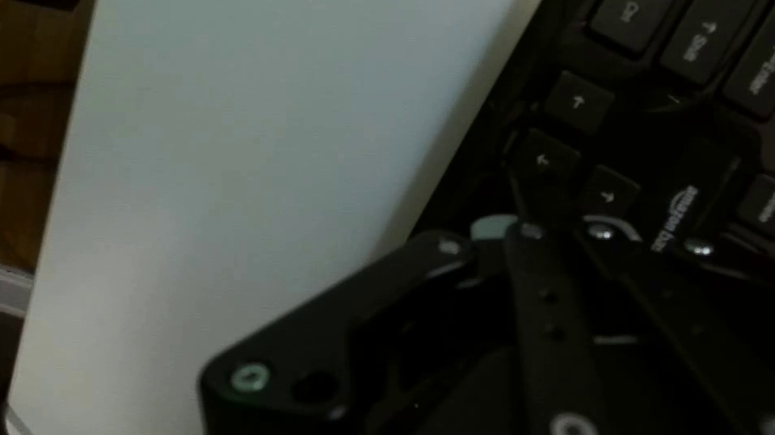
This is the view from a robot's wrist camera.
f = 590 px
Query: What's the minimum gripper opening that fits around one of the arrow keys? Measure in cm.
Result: 1.7 centimetres.
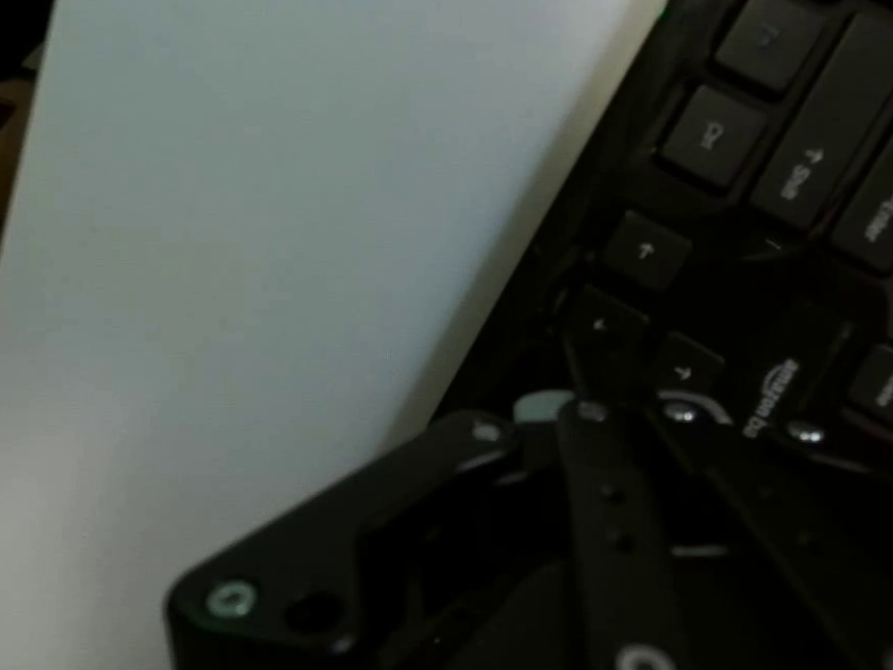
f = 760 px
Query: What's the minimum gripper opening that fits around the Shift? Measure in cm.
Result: 1.4 centimetres.
